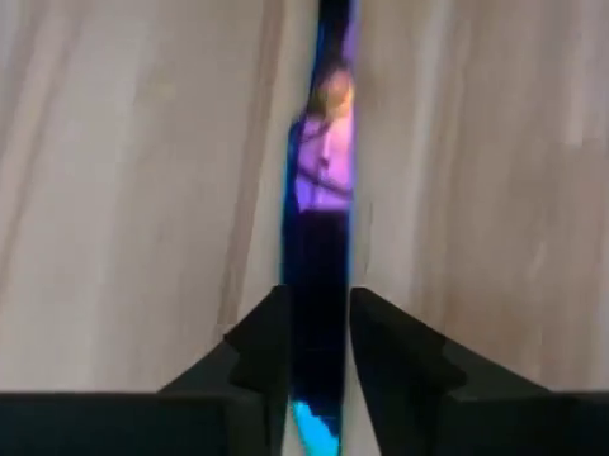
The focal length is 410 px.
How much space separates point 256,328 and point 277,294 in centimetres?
2.1

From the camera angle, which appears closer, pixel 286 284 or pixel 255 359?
pixel 255 359

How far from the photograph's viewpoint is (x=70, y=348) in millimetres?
125

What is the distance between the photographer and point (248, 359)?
0.066m

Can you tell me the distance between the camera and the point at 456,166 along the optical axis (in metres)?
0.128

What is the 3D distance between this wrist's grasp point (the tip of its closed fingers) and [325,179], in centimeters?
3.4

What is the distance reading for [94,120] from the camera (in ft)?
0.428

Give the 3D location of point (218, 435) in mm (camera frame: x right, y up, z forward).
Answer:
(-7, -18, 35)

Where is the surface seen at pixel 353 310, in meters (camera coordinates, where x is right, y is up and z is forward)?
(0.012, -0.020, 0.100)

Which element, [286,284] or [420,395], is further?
[286,284]

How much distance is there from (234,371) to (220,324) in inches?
2.59

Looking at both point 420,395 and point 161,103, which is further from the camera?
point 161,103

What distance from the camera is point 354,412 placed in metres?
0.123

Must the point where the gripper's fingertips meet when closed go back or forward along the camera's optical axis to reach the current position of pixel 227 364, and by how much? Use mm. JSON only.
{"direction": "back", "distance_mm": 45}

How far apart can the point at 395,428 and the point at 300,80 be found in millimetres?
102

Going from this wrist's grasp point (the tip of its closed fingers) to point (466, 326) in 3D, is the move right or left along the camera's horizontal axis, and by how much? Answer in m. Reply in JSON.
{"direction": "right", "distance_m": 0.044}

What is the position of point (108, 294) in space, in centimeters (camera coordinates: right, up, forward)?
(-6.2, -2.1, 12.6)

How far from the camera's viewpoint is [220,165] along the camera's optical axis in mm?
129

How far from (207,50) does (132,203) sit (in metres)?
0.055

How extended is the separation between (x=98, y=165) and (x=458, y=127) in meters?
0.114

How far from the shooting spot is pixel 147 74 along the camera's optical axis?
0.431ft

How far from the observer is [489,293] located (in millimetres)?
125

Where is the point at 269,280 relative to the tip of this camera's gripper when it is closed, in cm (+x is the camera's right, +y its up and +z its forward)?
(-1.4, 0.3, 1.7)

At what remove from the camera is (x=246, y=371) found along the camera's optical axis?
62 mm

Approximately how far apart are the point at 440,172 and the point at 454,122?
0.64 inches
